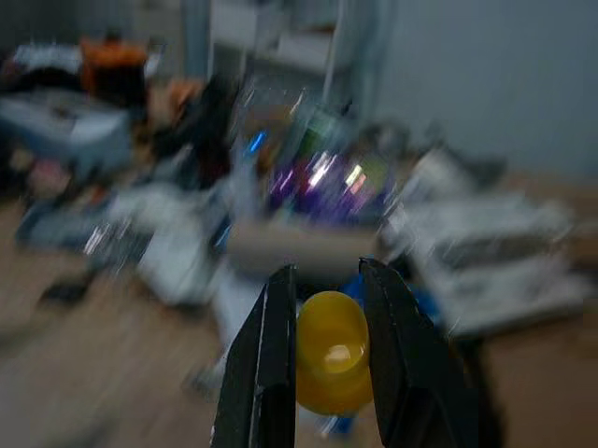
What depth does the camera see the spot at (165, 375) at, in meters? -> 0.203
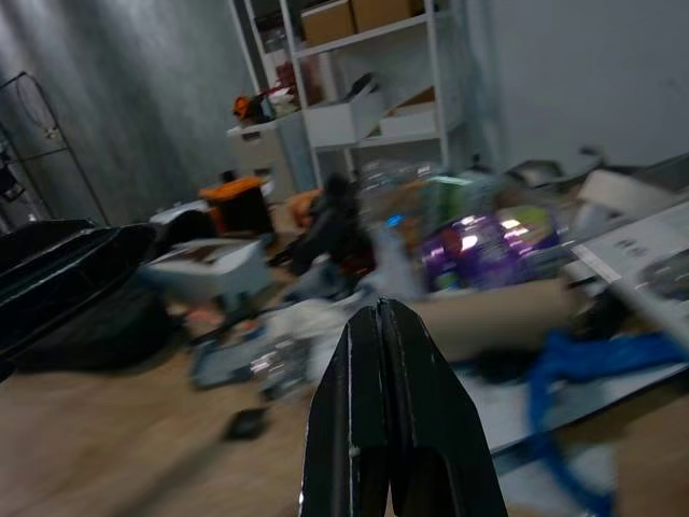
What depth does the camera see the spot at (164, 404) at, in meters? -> 0.325
